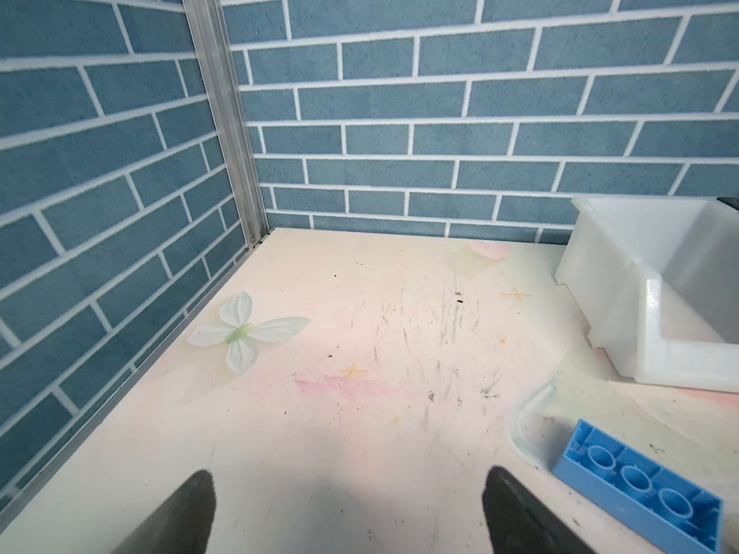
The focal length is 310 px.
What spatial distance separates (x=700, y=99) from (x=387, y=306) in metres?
0.378

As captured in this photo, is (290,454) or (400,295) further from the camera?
(400,295)

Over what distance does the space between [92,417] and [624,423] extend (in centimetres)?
43.8

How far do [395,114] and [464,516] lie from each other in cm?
38.3

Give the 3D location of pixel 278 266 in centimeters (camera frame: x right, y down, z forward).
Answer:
(-12.1, -1.1, 40.0)

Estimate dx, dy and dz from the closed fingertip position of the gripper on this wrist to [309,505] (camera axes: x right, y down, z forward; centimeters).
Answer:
(-3.0, 7.4, 8.7)

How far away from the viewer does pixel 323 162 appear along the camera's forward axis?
0.432 metres

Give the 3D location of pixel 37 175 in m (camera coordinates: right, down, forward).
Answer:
(-0.272, -0.079, 0.240)

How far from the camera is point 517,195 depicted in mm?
423

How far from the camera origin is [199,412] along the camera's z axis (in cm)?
22.7

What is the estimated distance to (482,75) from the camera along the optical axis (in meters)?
0.364

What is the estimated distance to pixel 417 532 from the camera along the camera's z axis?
17.0 cm

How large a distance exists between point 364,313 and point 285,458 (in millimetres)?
153

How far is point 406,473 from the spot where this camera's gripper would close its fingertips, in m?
0.124

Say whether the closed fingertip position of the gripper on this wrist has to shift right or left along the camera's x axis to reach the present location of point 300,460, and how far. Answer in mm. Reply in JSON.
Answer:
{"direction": "left", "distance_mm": 40}

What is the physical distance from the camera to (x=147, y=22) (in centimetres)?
33.2

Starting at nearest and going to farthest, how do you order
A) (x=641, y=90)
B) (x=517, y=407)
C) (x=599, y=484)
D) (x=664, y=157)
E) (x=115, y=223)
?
(x=599, y=484) → (x=517, y=407) → (x=115, y=223) → (x=641, y=90) → (x=664, y=157)

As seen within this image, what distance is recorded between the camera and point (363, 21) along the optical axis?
0.354 metres

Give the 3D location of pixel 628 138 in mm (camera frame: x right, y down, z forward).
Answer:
(288, -143, 379)

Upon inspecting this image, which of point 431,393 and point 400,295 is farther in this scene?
point 400,295

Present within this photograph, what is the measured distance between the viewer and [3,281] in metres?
0.222

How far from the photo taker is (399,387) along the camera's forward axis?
0.249 metres

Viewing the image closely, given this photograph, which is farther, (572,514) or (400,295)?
(400,295)

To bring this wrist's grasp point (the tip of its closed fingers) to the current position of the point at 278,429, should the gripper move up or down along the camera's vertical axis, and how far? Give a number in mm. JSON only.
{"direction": "down", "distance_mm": 48}

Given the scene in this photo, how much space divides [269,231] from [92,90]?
9.90 inches

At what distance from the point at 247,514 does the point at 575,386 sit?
252 millimetres

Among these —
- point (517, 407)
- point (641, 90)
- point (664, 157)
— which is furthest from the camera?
point (664, 157)
